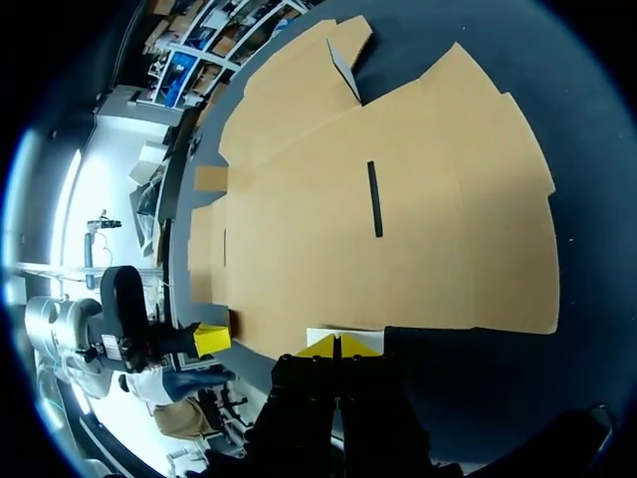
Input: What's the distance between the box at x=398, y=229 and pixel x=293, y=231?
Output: Roughly 0.077 m.
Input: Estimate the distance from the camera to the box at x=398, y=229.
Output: Roughly 0.097 m.
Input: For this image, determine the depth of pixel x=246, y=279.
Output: Roughly 0.184 m.
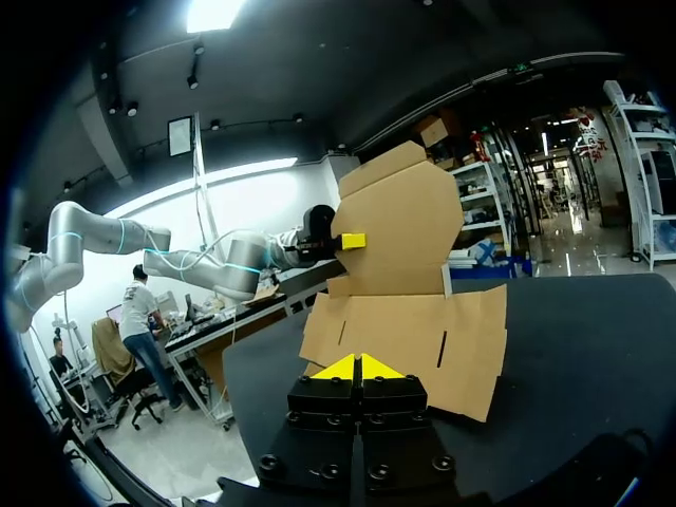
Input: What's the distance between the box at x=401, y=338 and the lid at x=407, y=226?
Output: Roughly 0.154 m.
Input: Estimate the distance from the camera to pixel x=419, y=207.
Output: Roughly 0.276 m.
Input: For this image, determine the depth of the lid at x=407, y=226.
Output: Roughly 0.296 m.
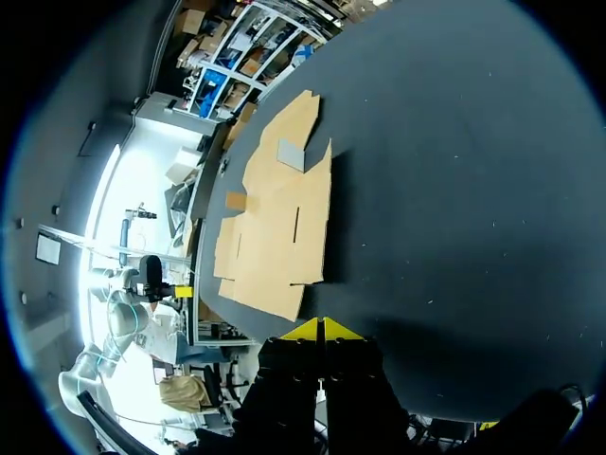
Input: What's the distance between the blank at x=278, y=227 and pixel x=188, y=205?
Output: Roughly 3.018 m.
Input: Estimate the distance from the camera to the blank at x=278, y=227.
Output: Roughly 0.265 m.
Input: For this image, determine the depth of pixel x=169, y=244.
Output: Roughly 2.505 m.
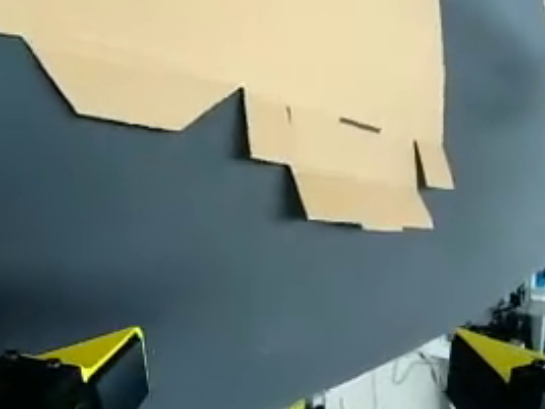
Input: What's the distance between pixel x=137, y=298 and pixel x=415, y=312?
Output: Roughly 0.252 m.
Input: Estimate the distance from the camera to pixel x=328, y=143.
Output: Roughly 0.303 m.
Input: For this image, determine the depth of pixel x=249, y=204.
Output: Roughly 0.267 m.
